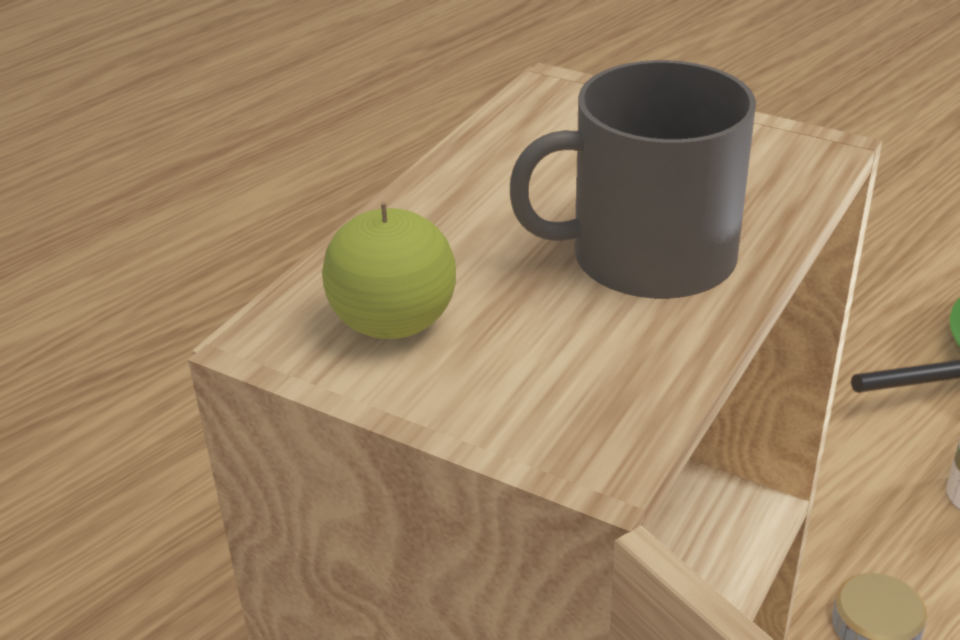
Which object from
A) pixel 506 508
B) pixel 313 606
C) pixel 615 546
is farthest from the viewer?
pixel 313 606

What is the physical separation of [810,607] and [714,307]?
711 mm

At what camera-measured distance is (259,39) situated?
7.680 ft

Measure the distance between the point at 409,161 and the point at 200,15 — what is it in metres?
0.72

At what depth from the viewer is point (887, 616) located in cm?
119.1

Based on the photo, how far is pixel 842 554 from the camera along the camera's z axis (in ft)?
4.26

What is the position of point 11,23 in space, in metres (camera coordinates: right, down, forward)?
(-0.909, -0.575, 2.430)

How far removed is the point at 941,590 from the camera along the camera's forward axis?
1.26 metres

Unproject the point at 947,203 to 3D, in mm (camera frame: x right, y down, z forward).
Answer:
(683, -170, 1828)

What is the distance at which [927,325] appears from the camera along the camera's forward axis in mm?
1601

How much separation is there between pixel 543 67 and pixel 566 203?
173 mm

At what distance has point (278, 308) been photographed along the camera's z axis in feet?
2.11

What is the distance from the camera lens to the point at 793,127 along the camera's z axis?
777mm

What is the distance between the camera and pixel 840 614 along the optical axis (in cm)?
119.9

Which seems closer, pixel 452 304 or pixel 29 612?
pixel 452 304

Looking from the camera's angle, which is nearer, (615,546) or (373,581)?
(615,546)

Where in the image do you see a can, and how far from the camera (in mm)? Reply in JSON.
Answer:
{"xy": [878, 609], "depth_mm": 1197}

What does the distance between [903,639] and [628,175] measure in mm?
753
